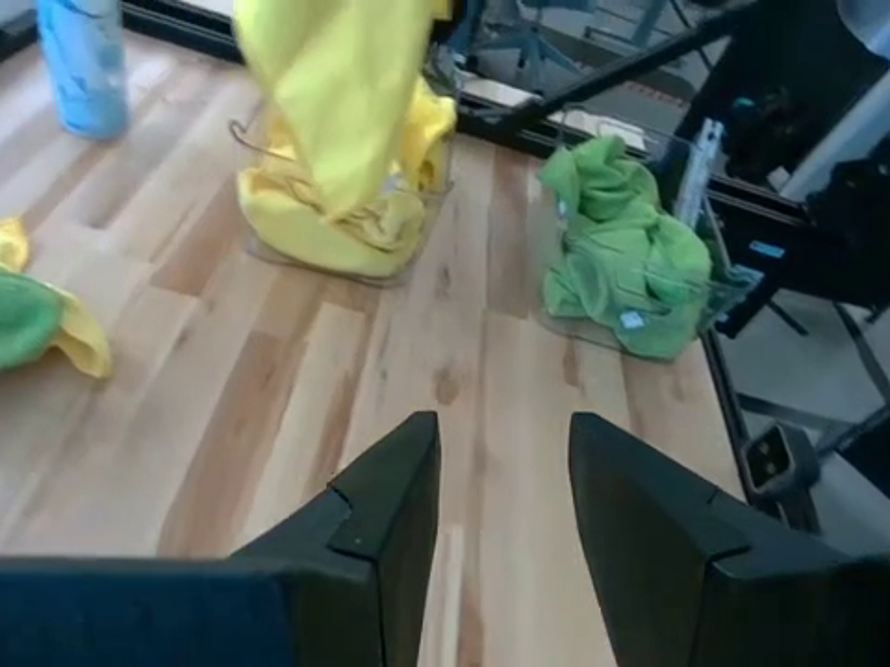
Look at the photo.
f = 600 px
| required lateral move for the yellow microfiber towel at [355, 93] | Left |
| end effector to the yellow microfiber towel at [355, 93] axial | 31.1 centimeters |
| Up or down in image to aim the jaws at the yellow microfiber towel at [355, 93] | Up |
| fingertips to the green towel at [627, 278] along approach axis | 40.5 centimeters |
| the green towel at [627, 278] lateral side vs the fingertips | Right |
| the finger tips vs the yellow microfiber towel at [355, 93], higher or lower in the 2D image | Lower |
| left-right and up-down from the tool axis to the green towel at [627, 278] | Right by 13.5 centimeters and down by 7.2 centimeters |
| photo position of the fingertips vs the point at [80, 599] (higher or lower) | Higher |
